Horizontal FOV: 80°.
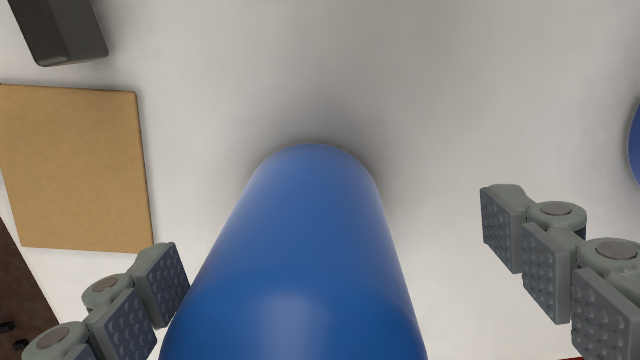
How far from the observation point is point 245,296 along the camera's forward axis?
0.364 feet

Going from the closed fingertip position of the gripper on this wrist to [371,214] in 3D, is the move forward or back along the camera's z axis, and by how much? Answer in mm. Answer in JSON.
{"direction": "forward", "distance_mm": 30}

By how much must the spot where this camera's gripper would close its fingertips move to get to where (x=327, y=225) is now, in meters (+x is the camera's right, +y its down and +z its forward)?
(0.000, -0.006, -0.003)

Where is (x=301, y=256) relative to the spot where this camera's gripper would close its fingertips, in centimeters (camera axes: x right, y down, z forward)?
(-0.9, 0.1, -2.5)

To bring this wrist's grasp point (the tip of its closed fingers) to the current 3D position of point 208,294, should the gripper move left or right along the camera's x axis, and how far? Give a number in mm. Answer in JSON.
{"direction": "left", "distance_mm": 37}

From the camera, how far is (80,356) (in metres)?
0.095

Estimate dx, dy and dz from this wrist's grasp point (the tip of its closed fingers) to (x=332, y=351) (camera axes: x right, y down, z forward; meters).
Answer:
(0.001, 0.023, -0.043)

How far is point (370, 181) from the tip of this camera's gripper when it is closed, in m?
0.093

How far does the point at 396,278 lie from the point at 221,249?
0.218ft

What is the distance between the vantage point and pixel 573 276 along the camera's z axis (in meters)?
0.088

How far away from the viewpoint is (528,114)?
9.61 inches

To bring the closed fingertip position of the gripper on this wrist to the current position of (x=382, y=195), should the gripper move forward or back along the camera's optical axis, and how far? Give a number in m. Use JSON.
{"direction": "forward", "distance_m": 0.119}

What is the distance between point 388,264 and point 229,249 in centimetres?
5.9

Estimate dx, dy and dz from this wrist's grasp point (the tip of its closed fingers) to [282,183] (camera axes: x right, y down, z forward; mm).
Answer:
(-21, -22, 37)

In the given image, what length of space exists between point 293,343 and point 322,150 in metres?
0.145

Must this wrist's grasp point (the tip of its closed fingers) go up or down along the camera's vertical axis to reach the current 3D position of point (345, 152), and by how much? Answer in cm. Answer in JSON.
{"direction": "up", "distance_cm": 4.1}

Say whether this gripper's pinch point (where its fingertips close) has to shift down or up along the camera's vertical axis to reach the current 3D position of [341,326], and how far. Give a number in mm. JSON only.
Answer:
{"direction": "down", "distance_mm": 18}

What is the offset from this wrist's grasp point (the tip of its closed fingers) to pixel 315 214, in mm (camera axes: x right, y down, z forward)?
(-4, -10, 4)

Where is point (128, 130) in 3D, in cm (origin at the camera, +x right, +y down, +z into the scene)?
(-12.5, -3.2, 25.0)

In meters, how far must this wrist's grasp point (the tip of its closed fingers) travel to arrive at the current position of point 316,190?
0.033
